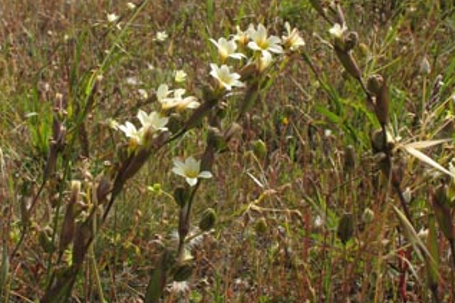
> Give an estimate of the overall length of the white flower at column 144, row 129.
About 1.9 centimeters.
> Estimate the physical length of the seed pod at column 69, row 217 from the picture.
About 3.2 centimeters.
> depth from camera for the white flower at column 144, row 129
About 48.1 centimeters.
